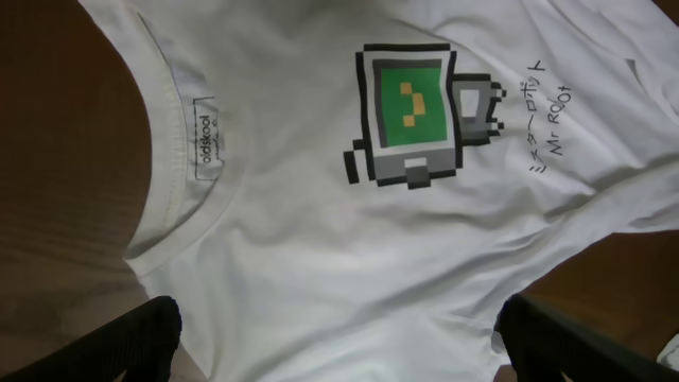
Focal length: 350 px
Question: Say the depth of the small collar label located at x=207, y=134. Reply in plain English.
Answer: It's 0.235 m away.

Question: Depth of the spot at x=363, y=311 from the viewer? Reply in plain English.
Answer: The depth is 0.284 m.

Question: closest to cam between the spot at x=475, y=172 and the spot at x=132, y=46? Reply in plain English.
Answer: The spot at x=132, y=46, by the look of it.

